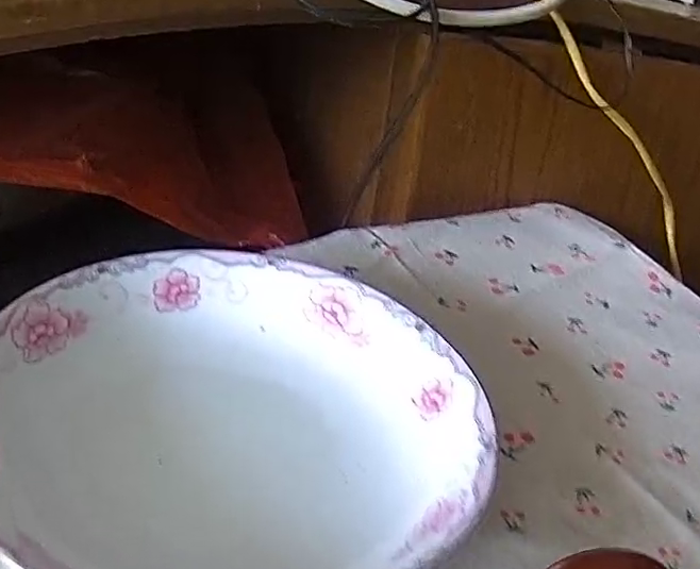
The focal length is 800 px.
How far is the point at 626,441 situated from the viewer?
30.8 cm

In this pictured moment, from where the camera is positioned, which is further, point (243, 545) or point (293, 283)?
point (293, 283)

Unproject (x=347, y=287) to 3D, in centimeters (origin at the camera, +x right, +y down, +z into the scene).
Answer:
(-0.1, 0.1, 31.9)

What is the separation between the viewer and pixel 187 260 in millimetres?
319

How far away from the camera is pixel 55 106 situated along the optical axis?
0.40 m

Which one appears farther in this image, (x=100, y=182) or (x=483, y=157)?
(x=483, y=157)

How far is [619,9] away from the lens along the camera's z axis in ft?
1.41

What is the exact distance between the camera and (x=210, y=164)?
1.659 ft

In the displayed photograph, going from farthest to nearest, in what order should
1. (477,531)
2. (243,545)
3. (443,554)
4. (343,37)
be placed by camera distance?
(343,37) → (477,531) → (243,545) → (443,554)

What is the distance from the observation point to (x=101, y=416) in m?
0.27

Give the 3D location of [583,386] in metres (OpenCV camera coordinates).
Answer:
(0.103, 0.041, 0.337)

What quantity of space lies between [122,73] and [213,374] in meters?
0.23

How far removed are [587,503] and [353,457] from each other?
9.0 cm

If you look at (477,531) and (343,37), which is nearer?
(477,531)

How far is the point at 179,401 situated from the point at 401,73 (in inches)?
8.87

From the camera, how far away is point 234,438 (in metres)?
0.27

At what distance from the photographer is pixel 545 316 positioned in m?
0.38

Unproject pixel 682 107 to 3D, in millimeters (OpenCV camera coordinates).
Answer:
(212, -122, 470)

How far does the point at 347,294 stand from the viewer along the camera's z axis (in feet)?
1.04

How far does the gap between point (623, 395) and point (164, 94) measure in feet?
1.05

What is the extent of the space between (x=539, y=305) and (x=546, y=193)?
0.361 ft

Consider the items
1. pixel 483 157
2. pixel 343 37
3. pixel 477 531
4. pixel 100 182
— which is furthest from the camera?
pixel 343 37

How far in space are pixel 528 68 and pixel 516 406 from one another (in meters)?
0.17
